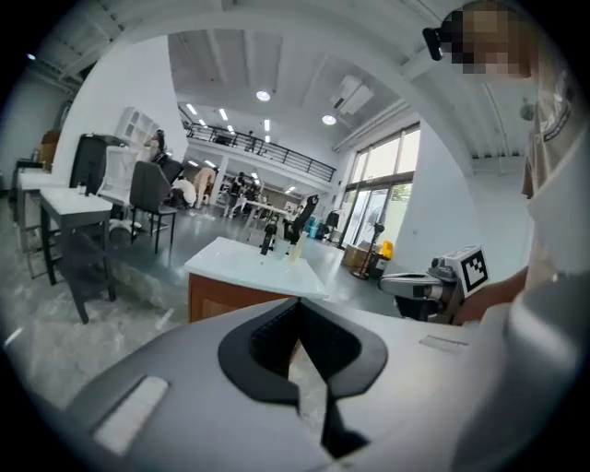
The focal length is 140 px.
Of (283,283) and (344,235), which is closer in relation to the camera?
(283,283)

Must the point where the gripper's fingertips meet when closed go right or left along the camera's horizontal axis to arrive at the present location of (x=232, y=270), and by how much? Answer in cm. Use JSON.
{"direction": "left", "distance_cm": 26.3}

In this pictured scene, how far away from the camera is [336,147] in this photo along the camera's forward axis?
5.899 meters

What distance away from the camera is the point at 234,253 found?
2.246 feet

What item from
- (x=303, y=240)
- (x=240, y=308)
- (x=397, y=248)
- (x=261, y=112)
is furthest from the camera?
(x=261, y=112)

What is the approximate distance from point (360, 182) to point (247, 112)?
19.539ft

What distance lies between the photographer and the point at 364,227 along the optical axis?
4.078 m

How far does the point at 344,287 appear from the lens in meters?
1.949

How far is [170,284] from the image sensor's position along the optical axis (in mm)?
802

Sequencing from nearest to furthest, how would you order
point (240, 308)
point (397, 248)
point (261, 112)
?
point (240, 308) < point (397, 248) < point (261, 112)

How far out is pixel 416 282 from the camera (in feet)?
0.550

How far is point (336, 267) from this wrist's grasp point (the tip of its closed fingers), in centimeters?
283.8

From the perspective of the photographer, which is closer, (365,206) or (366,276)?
(366,276)

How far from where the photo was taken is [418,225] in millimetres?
2157

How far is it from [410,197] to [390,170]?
1.580m

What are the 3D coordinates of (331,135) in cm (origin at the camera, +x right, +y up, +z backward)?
(169.6, 477.2, -587.7)

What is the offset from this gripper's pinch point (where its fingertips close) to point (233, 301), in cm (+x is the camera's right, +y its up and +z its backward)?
(-26.4, -22.9, -39.7)

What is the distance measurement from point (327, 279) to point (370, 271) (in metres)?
1.232

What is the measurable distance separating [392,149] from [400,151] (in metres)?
0.460

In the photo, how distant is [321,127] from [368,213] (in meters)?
4.774

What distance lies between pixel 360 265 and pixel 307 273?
2.699 metres

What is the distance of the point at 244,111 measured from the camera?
16.451 feet

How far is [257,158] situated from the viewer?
17.866ft

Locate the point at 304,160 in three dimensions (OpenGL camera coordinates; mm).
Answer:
(382, 3396, -6133)

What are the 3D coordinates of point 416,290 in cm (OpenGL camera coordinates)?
(18.2, -8.9, -16.5)

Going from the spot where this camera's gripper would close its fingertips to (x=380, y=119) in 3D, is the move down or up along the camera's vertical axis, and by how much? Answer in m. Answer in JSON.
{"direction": "up", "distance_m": 3.649}

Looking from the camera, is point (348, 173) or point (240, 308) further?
point (348, 173)
